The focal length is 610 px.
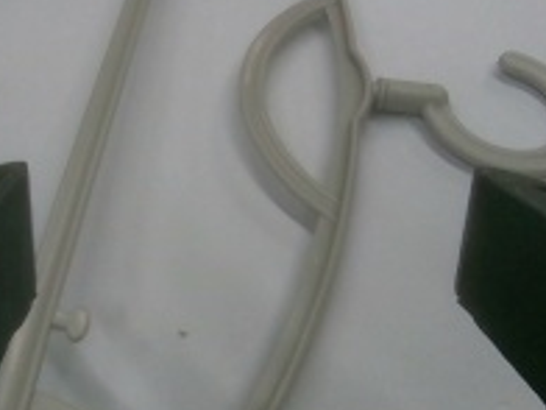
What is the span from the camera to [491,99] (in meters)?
0.255

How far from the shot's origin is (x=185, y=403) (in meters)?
0.179

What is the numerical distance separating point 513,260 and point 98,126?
7.06 inches

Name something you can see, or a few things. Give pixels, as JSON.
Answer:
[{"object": "beige hanger", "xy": [257, 104]}]

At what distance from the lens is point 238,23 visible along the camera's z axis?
0.274m

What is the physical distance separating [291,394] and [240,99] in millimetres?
115

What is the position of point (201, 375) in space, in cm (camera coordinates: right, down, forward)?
(-2.2, 5.0, 18.3)

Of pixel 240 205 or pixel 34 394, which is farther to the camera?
pixel 240 205

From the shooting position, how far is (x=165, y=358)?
7.30 inches

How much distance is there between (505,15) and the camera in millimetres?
285

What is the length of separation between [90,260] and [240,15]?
5.51 inches

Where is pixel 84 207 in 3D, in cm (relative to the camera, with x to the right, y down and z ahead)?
(-6.8, 0.1, 21.3)

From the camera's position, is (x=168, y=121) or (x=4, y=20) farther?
(x=4, y=20)

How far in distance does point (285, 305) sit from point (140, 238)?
0.178ft

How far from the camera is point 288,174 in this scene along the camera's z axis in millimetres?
222

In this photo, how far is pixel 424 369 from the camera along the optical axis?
19.0 cm

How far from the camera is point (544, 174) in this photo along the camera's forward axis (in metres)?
0.231

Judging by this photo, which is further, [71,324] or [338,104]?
[338,104]
